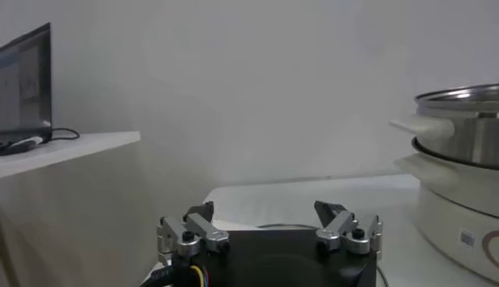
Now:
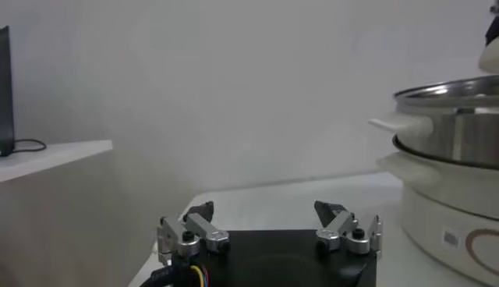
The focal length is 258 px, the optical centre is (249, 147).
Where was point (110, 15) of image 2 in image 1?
[140, 13]
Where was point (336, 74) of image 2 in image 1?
[357, 75]
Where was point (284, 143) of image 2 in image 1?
[303, 142]
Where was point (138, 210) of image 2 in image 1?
[158, 201]
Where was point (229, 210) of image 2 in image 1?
[247, 204]
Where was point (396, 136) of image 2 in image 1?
[416, 138]
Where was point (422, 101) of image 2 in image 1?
[444, 104]
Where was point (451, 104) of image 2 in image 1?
[473, 108]
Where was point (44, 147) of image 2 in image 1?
[77, 136]
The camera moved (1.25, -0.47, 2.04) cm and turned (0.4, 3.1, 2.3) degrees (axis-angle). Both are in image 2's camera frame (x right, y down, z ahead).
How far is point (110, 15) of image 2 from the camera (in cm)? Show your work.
Match in image 1: (140, 13)
Lens distortion: small
Corrected for the turn = (140, 13) rotated by (-0.4, -3.1, -2.3) degrees = (118, 17)
Disparity in x = 118 − 110 = 8 px, too small to triangulate
Depth by eye ≈ 67.0 cm
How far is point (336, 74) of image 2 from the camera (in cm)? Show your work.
Match in image 1: (357, 75)
Lens distortion: small
Corrected for the turn = (357, 75) rotated by (-0.4, -3.1, -2.3) degrees = (338, 74)
Disparity in x = 338 − 336 = 2 px, too small to triangulate
Depth by eye ≈ 63.1 cm
